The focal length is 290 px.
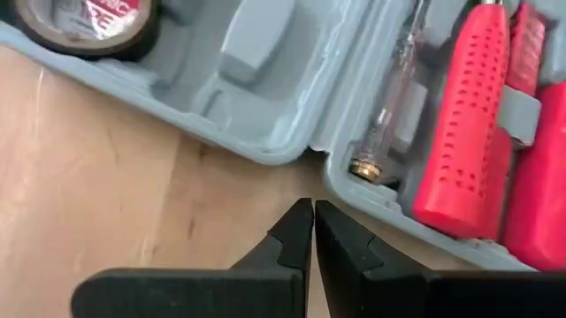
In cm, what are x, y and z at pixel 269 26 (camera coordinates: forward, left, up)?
(11.1, 0.6, 5.3)

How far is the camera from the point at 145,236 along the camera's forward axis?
108mm

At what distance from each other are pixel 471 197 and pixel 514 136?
53 mm

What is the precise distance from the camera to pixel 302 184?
0.387 feet

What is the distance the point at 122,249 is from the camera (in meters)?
0.10

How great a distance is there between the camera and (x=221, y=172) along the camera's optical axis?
4.46 inches

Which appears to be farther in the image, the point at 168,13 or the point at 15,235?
the point at 168,13

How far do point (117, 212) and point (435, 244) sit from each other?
0.403 feet

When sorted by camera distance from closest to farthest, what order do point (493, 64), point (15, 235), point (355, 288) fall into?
point (355, 288), point (15, 235), point (493, 64)

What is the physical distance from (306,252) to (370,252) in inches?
0.58

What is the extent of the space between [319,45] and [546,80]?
11.9 cm

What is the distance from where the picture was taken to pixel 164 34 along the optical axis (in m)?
0.12

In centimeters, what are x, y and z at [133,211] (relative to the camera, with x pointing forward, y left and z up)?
(10.8, 5.7, -1.9)

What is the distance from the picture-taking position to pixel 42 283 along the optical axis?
9.8cm

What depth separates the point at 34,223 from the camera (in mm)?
101

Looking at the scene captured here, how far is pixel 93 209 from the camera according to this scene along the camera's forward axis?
0.10 meters

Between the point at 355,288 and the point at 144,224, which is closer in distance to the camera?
the point at 355,288

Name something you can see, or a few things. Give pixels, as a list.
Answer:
- tape roll (84,18)
